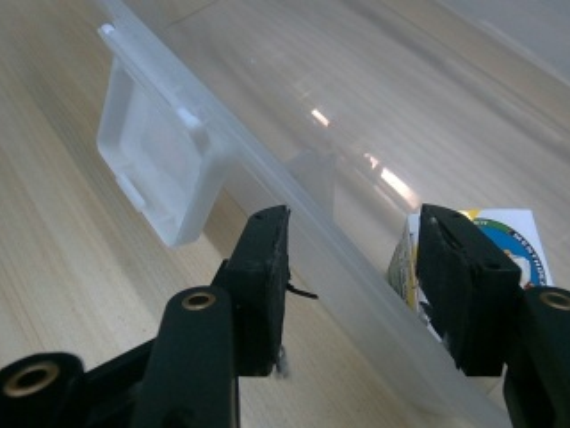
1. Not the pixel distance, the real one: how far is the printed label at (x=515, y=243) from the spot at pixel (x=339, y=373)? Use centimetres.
9.6
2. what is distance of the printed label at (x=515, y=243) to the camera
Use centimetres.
11.7
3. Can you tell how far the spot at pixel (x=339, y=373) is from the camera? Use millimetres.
171
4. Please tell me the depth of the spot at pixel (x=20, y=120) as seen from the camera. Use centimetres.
26.4
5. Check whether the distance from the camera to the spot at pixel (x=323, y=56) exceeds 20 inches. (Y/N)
N.
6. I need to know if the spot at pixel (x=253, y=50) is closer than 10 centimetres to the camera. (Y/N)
N.
